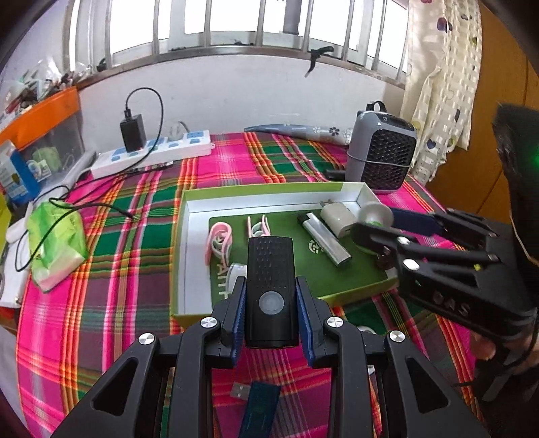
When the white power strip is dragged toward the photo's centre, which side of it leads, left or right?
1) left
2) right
2)
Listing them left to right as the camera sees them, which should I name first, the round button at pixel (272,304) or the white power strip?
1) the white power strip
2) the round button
1)
